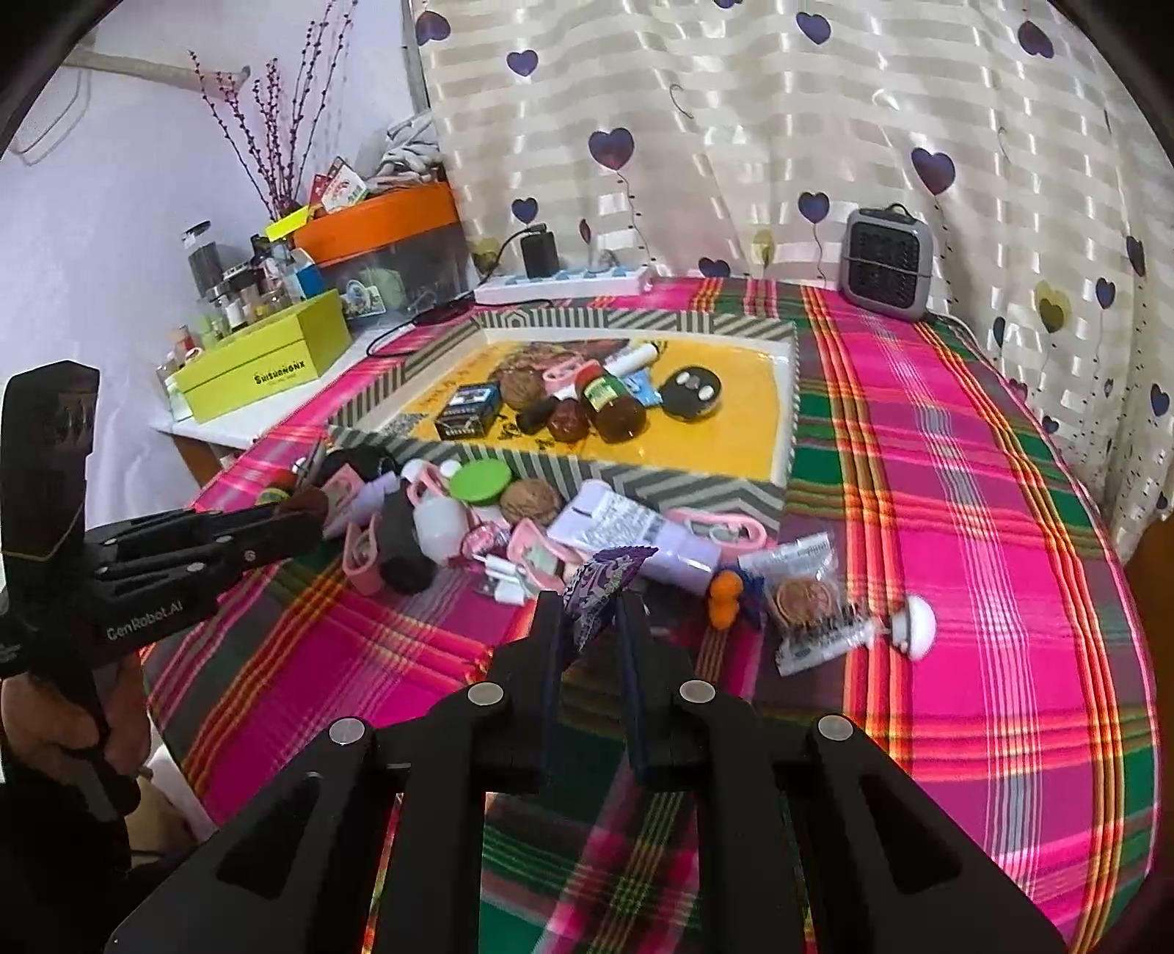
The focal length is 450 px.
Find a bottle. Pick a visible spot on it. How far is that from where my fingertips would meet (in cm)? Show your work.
Where the fingertips would meet: pixel (587, 616), depth ≈ 12.9 cm
Bottle: pixel (617, 415), depth ≈ 26.2 cm
Ahead = object depth - fingertip depth = 26.2 - 12.9 = 13.3 cm
Right of the fingertips ≈ 1.8 cm
Down from the fingertips ≈ -8.1 cm
Total distance = √(ahead² + right² + down²) = √(13.3² + 1.8² + (-8.1)²) = 15.7 cm
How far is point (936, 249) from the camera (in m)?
0.40
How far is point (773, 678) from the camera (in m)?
0.15
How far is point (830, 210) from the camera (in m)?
0.44
